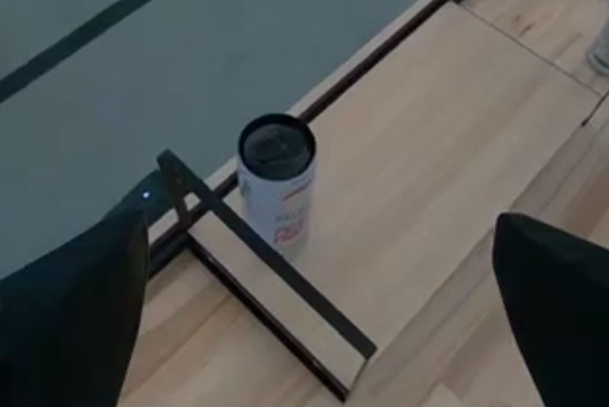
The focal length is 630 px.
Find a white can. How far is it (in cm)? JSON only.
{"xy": [274, 139], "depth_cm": 43.7}
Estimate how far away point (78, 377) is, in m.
0.08
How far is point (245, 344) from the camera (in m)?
0.56
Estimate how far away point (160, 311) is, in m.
0.57
